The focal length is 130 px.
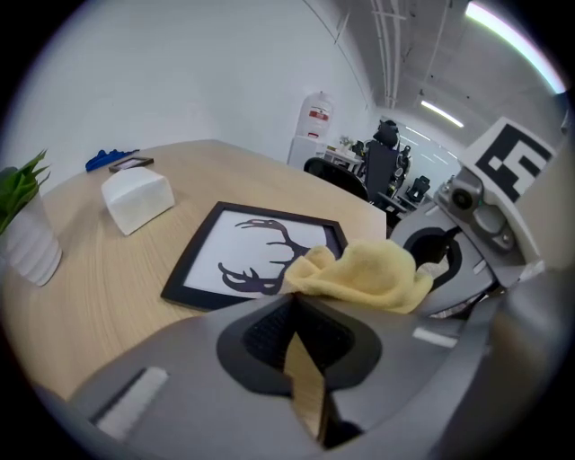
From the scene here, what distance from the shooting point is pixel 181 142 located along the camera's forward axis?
54.6 centimetres

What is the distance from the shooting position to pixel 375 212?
34.4cm

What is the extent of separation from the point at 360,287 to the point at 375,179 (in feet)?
3.64

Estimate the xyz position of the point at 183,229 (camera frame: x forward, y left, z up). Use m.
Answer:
(0.152, 0.140, -0.001)

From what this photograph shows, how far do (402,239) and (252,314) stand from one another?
14.2 centimetres

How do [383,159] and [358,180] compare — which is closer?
[358,180]

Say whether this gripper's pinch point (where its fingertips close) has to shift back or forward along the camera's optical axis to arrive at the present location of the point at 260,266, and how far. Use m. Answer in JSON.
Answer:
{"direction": "forward", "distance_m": 0.025}

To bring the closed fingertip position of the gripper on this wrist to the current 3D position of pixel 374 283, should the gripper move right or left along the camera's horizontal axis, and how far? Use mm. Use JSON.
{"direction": "right", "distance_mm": 56}

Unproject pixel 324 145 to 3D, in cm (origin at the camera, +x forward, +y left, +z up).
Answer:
(129.7, -37.6, 90.3)

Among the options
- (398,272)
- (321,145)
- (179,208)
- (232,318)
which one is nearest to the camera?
(232,318)

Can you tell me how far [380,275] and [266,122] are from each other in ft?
4.08

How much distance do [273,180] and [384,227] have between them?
300 millimetres

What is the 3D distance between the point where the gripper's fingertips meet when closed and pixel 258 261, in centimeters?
5.3

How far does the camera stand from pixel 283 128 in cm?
108.5

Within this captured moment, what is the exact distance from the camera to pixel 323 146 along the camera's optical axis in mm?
1301

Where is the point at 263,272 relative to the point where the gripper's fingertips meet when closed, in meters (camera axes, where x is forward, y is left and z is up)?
(0.020, 0.034, 0.010)

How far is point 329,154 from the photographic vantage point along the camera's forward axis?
1785 mm

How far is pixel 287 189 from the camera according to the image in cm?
31.1

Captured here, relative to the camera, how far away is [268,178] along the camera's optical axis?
1.109 ft

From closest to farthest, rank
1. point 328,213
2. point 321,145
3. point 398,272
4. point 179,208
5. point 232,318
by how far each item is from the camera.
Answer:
point 232,318, point 398,272, point 179,208, point 328,213, point 321,145

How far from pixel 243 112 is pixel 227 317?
1115mm

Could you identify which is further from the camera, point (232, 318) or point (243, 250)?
point (243, 250)

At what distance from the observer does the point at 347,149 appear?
2020mm

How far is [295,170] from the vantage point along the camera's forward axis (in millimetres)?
455

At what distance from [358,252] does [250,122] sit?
1.12 m

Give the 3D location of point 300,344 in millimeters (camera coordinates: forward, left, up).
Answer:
(97, -9, -101)

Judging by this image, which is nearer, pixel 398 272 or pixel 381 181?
pixel 398 272
